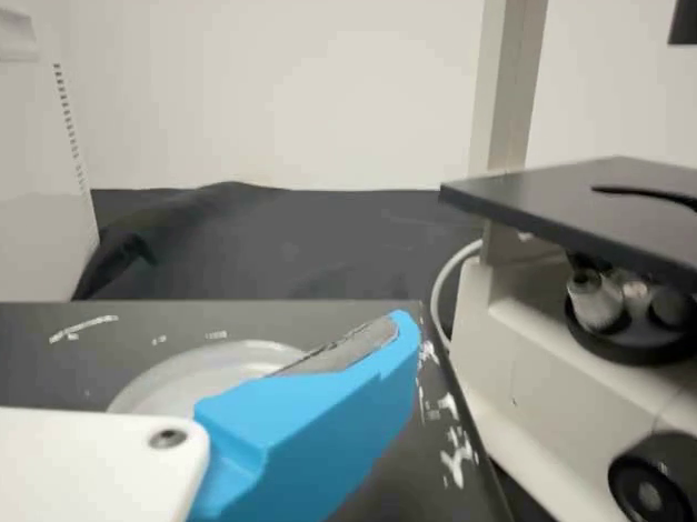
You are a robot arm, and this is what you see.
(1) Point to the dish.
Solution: x=202, y=368
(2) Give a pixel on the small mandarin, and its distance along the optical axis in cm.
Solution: I can't spot any small mandarin.
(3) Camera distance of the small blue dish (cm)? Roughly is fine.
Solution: This image doesn't seem to have a small blue dish in it.
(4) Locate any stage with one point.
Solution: x=590, y=212
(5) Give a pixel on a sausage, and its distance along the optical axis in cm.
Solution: I don't see the sausage anywhere in the frame.
